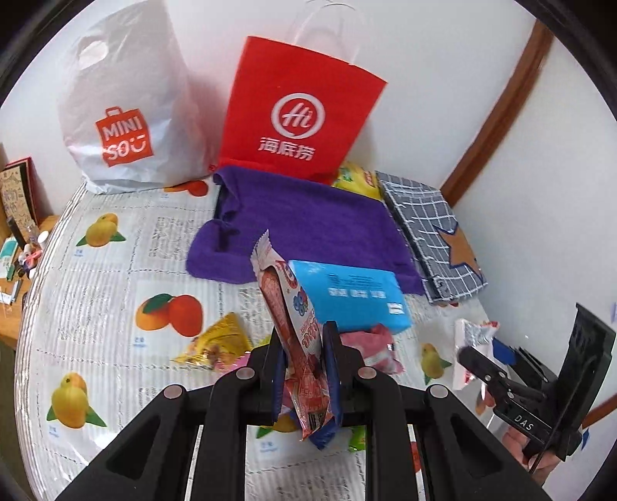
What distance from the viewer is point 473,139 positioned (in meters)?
0.522

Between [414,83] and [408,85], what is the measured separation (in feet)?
0.065

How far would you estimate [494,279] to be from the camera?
1.773ft

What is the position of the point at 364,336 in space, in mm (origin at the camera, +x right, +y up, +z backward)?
(62, -71, -234)

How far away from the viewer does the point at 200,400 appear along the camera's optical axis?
2.53 inches

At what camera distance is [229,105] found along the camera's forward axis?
0.288 meters

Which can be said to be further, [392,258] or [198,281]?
[392,258]

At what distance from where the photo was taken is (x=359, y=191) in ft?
1.583

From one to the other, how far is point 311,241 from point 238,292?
152 millimetres

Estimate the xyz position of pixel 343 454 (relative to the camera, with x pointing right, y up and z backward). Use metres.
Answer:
(0.043, -0.206, -0.200)

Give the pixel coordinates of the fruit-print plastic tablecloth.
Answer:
(96, 292)

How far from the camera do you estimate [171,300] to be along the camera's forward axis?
0.802 feet

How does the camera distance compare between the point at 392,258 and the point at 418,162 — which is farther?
the point at 418,162

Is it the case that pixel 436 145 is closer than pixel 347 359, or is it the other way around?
pixel 347 359

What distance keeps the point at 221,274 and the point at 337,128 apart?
302 millimetres

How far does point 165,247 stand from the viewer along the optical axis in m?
0.281

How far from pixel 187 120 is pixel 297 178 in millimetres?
227

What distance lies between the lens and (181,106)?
0.242 meters
